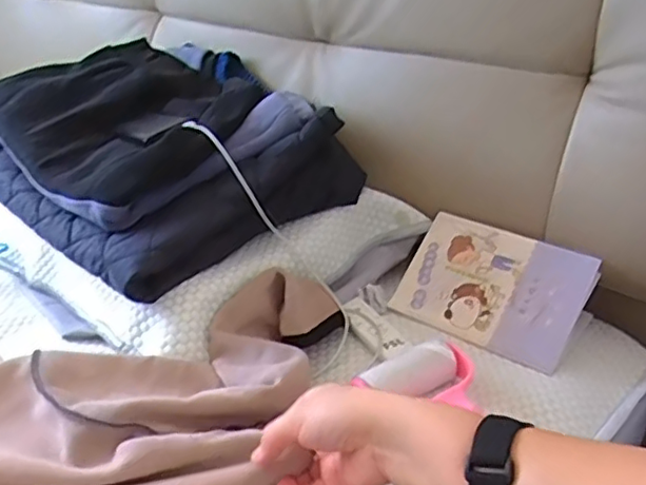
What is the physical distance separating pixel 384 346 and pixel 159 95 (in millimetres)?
471

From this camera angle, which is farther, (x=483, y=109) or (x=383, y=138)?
(x=383, y=138)

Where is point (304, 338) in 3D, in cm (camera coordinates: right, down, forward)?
(-1.9, 9.9, 66.5)

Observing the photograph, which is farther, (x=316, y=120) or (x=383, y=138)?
(x=383, y=138)

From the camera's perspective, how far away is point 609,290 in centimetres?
72.7

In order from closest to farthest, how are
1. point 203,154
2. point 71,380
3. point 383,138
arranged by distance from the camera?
1. point 71,380
2. point 203,154
3. point 383,138

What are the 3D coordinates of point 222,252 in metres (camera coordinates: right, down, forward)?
(-0.106, 0.011, 0.684)

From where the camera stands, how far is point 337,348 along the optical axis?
69.1cm

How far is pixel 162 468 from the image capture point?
1.572 feet

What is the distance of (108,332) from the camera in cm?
68.6

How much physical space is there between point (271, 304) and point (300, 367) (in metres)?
0.105

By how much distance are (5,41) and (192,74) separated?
765mm

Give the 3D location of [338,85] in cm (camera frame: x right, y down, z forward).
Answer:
(2.3, -22.8, 93.6)

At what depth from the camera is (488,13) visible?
2.731ft

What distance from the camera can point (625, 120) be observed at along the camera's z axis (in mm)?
663

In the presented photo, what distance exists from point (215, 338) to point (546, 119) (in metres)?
0.436

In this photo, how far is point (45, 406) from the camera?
539 millimetres

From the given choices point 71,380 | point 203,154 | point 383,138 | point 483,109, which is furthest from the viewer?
point 383,138

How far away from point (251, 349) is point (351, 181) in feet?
0.853

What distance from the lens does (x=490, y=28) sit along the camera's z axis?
33.22 inches

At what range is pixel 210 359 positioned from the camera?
628 millimetres

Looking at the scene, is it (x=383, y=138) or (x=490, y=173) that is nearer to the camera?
(x=490, y=173)

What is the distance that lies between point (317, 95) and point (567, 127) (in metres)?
0.389
